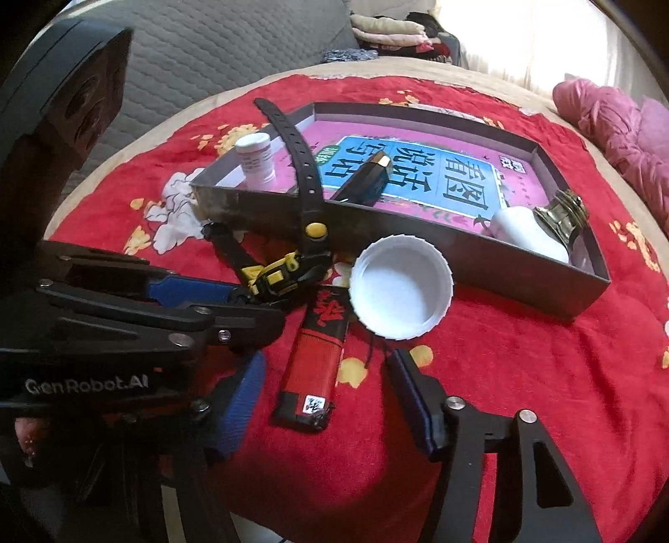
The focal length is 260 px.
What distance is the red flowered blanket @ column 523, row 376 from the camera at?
about 0.100 m
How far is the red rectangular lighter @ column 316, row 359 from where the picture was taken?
about 0.108 m
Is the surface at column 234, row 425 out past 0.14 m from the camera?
no
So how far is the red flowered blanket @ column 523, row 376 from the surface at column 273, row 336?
about 0.130 m
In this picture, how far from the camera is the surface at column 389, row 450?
about 0.088 m
